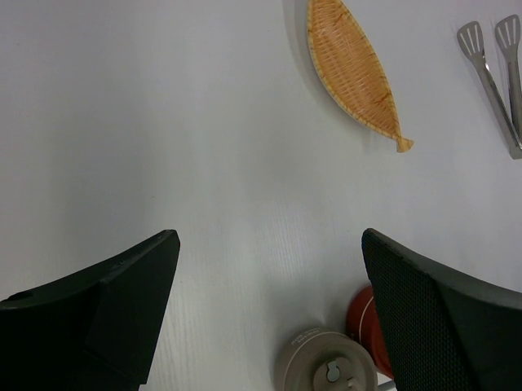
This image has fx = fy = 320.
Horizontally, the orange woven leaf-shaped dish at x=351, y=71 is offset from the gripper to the right.
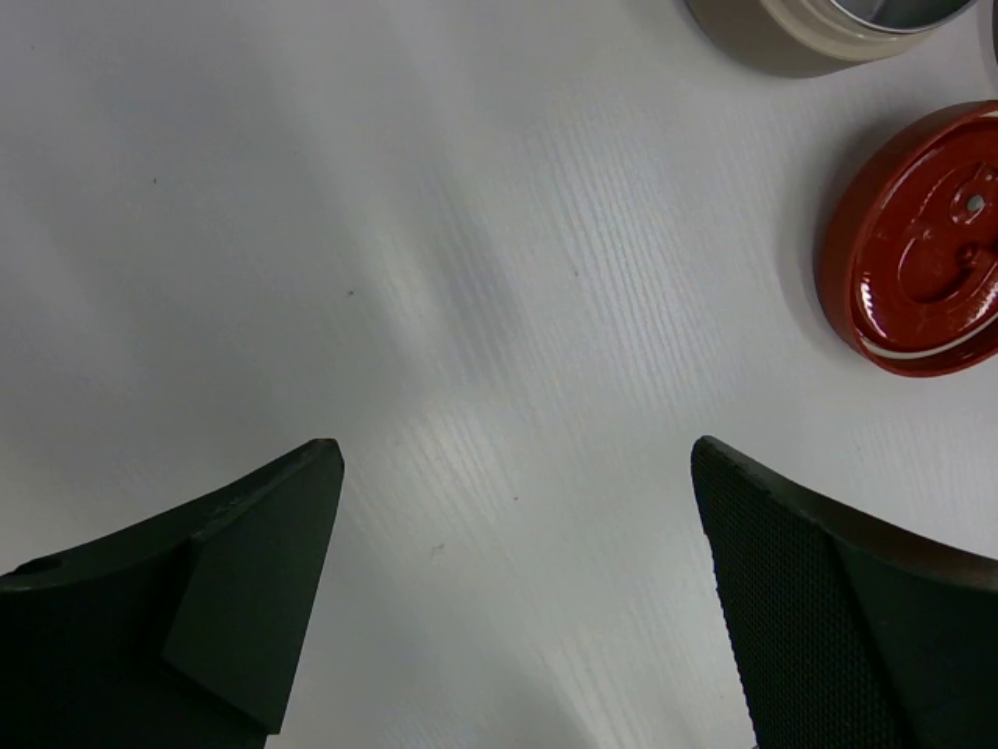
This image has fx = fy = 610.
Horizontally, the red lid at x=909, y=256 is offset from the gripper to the right.
